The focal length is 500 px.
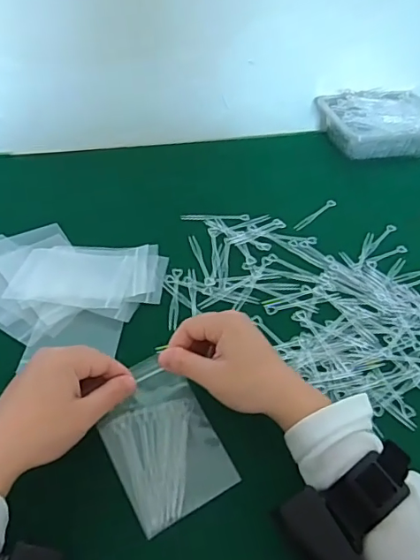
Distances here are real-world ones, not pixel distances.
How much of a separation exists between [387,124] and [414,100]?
0.115 metres

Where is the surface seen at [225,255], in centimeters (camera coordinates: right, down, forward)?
(1.8, -2.8, 57.3)

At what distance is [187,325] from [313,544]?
0.183 metres

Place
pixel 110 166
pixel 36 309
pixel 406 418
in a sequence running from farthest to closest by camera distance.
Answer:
pixel 110 166, pixel 36 309, pixel 406 418

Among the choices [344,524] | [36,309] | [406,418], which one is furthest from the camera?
[36,309]

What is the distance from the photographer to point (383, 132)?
67.7 centimetres

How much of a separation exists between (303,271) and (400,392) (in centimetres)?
16.8

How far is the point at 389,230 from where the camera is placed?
2.016 feet

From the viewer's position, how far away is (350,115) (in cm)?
70.4

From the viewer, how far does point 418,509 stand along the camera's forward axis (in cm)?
33.5

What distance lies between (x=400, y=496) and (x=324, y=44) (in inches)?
27.50

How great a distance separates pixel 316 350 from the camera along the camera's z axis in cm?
48.2

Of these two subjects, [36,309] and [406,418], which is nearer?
[406,418]

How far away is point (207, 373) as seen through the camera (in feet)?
1.274

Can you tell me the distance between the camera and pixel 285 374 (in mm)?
388

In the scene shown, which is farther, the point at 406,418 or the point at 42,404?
the point at 406,418

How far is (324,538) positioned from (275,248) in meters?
0.319

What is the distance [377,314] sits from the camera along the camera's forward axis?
52.0cm

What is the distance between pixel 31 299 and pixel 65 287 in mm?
35

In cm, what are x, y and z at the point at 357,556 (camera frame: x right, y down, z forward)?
(9.9, 18.5, 34.1)

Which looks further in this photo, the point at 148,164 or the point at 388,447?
the point at 148,164

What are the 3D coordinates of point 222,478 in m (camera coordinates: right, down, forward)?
(0.010, 0.154, 0.394)

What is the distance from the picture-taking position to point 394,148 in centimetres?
71.9
